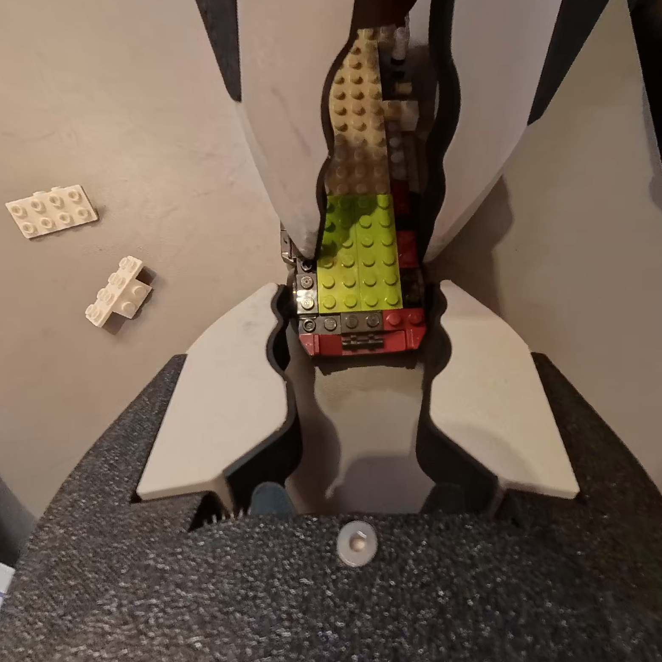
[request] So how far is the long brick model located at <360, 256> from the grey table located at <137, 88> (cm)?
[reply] 15.5
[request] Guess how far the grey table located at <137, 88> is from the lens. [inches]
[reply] 7.1
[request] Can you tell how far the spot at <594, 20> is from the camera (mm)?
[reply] 73
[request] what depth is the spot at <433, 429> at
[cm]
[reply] 7.0
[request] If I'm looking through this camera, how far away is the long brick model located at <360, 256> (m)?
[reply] 0.132
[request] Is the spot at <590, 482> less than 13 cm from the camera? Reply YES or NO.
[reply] YES
